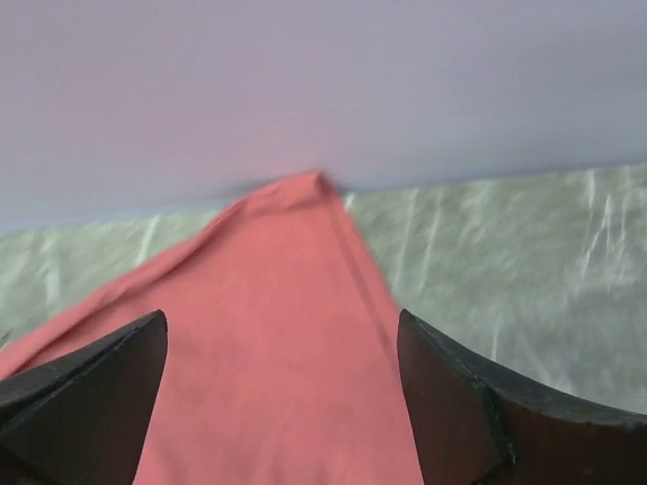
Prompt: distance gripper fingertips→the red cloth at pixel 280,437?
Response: About 168 mm

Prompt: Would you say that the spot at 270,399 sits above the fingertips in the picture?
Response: No

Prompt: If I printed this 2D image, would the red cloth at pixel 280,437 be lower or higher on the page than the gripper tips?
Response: Lower

